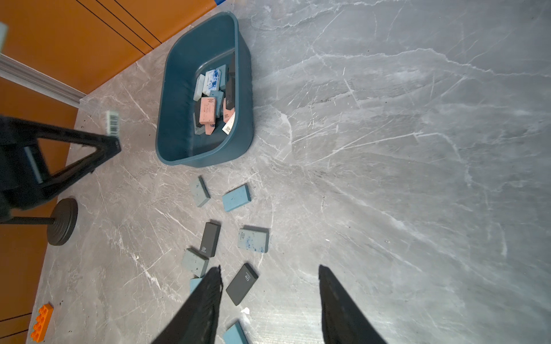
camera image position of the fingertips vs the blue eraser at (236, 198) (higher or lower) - lower
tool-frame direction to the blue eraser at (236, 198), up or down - down
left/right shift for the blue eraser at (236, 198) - 53 millimetres left
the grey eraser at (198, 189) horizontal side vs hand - left
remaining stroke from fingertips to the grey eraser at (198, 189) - 219 millimetres
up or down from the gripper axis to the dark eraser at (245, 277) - down
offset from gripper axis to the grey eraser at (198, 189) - 125 millimetres left / 92 millimetres down
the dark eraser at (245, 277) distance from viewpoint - 261 millimetres
